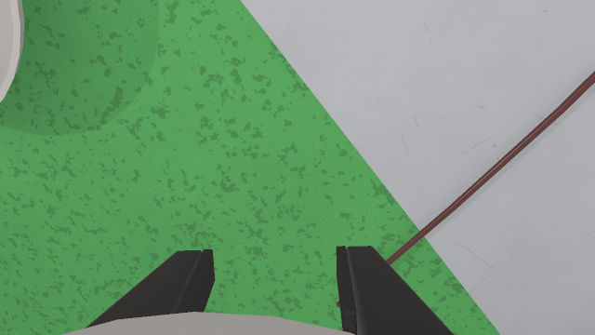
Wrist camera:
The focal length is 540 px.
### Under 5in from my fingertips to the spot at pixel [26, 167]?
no

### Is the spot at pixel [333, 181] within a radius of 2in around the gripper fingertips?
no

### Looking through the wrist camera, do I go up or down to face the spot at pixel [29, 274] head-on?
down

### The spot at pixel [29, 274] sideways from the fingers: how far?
6.4in left

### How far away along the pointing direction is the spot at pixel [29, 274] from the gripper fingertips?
6.9in

